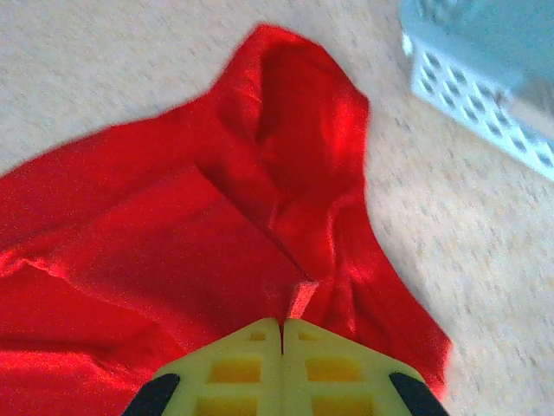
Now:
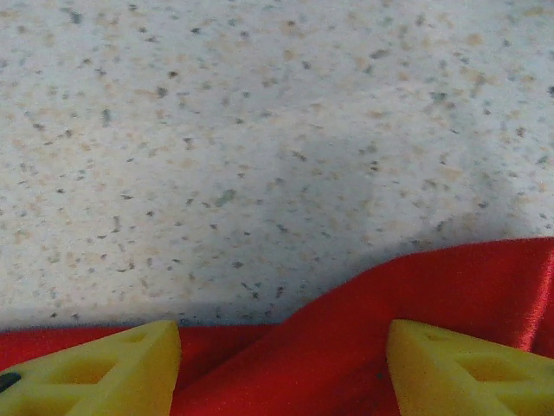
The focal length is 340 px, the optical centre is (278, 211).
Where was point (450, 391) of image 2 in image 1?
on the gripper
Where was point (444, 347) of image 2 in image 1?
on the gripper
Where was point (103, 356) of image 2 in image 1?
on the gripper
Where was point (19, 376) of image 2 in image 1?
on the gripper
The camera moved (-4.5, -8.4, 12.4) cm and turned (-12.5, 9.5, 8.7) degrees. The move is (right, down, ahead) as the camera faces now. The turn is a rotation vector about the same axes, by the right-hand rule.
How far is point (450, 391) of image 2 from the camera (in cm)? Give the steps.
Match in image 1: it moves with the camera, so can't triangulate
Depth by eye ≈ 6.1 cm
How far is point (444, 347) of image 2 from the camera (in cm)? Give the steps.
Match in image 1: it moves with the camera, so can't triangulate
Depth by eye ≈ 7.2 cm
